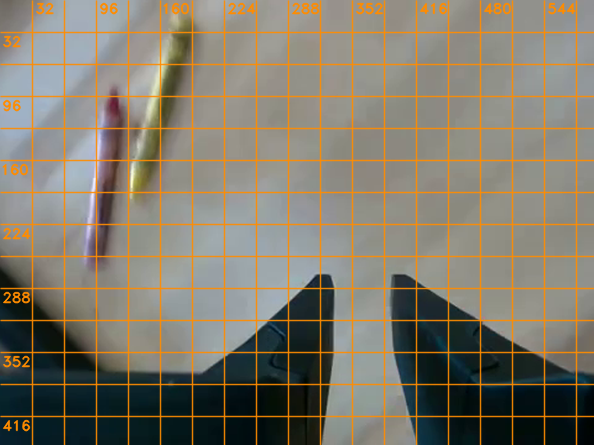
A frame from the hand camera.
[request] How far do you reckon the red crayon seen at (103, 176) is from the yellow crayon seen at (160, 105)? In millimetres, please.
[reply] 49 mm
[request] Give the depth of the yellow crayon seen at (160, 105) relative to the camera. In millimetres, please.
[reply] 202 mm
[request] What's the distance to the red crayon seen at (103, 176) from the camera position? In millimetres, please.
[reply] 216 mm
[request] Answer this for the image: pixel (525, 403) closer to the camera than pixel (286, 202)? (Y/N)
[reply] Y
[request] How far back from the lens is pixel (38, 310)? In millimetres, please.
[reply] 238 mm
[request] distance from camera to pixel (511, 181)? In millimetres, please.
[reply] 173 mm
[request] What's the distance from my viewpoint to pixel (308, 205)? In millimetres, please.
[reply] 196 mm
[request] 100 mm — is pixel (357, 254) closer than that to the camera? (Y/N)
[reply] N
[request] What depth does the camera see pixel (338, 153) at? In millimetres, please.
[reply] 188 mm
